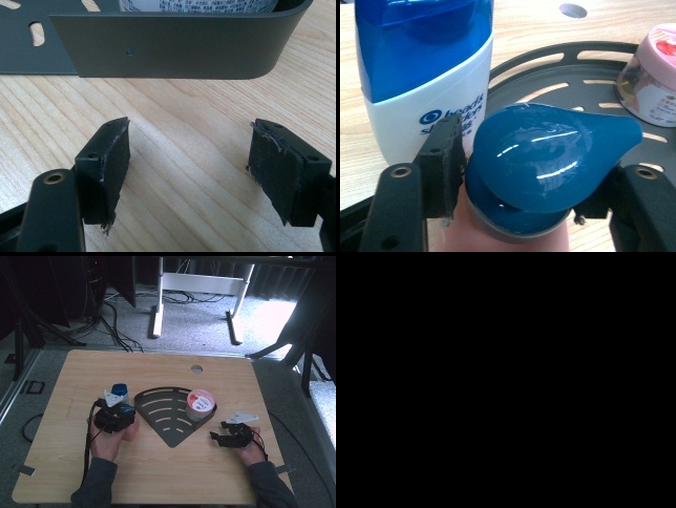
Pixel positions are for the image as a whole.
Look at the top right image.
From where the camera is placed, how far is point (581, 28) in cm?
38.1

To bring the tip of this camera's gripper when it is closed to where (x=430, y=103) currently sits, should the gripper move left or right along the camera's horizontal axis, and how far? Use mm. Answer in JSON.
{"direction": "left", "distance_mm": 30}

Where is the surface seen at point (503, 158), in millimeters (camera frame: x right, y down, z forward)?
(-2, 10, 72)

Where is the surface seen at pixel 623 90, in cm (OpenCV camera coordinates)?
(13.5, -4.2, 28.0)

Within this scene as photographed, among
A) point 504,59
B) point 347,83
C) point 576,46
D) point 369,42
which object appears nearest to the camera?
point 369,42

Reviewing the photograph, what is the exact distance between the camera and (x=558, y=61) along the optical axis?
0.980 ft

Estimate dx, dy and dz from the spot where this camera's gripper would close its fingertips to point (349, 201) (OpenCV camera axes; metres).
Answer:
(-0.129, 0.055, 0.061)

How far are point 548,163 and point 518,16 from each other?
0.360 meters

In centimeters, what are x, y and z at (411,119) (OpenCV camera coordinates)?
(-3.9, -0.3, 9.0)

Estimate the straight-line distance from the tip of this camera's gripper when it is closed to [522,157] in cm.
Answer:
4.3

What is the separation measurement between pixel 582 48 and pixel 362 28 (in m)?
0.272

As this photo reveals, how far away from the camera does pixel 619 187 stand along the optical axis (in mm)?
74

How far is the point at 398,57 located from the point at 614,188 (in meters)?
0.081

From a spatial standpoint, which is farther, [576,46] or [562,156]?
[576,46]

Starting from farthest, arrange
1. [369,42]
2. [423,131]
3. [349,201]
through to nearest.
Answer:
1. [349,201]
2. [423,131]
3. [369,42]

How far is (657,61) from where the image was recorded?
0.234m

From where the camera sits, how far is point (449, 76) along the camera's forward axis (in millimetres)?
82

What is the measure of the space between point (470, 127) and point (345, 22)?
13.15 inches

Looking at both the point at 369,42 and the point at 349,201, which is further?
the point at 349,201

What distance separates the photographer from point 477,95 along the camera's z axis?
91mm

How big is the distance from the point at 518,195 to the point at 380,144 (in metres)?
0.075

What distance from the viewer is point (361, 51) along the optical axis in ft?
0.233

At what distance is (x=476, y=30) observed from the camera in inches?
3.07

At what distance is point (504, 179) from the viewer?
70 mm

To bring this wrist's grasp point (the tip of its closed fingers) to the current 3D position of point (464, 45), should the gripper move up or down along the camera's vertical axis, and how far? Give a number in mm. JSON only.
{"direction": "up", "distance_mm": 35}

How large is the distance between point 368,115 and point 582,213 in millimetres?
92
